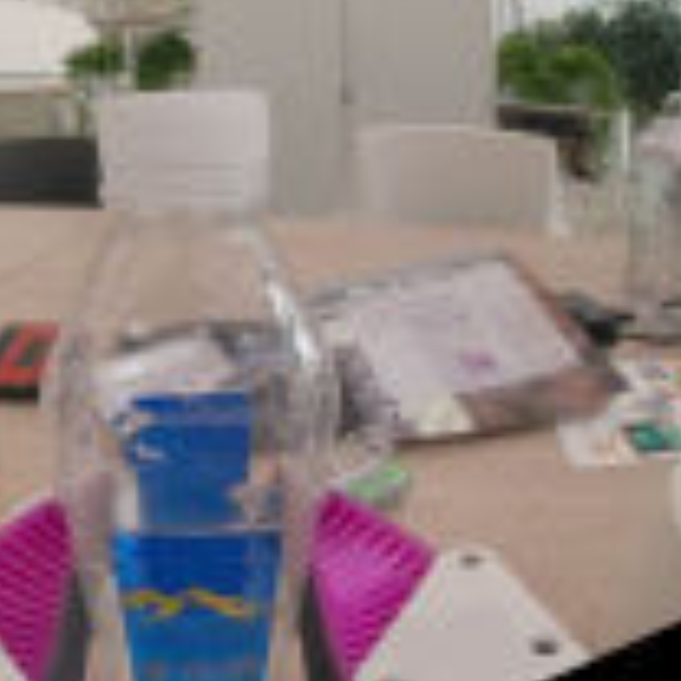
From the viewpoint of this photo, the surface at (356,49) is 2.62 m away.
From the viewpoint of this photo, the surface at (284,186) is 2.92 m away.
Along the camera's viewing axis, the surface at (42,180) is 1.31 m out.
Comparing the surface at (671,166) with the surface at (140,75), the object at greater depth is the surface at (140,75).
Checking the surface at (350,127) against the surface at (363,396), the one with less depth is the surface at (363,396).
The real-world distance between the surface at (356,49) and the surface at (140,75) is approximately 1.25 m.
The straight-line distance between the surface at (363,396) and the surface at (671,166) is 0.43 m.
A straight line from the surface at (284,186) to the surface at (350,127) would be 0.47 m long.
